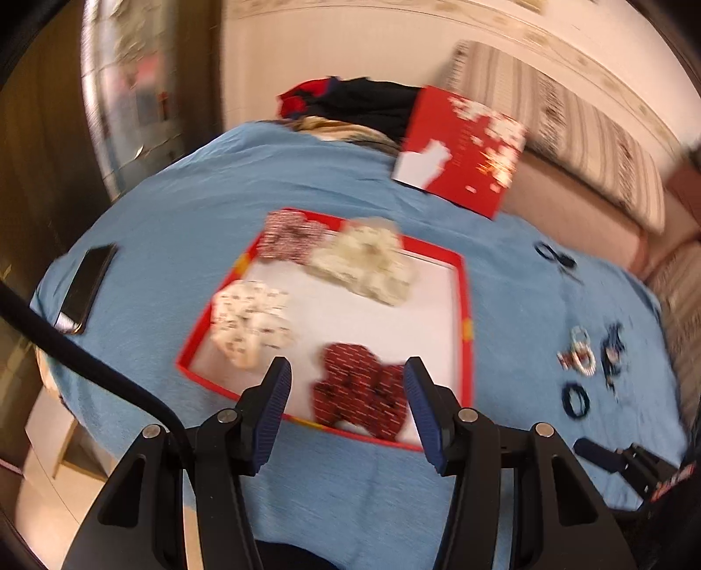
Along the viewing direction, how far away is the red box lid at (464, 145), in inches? approximately 17.6 inches
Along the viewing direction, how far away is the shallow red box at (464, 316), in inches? approximately 11.4 inches
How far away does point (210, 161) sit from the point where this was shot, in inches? approximately 19.2 inches
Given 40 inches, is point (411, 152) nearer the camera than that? yes
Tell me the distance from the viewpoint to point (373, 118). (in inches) approximately 23.7 inches
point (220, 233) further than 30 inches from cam no
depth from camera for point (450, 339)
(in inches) approximately 11.1 inches
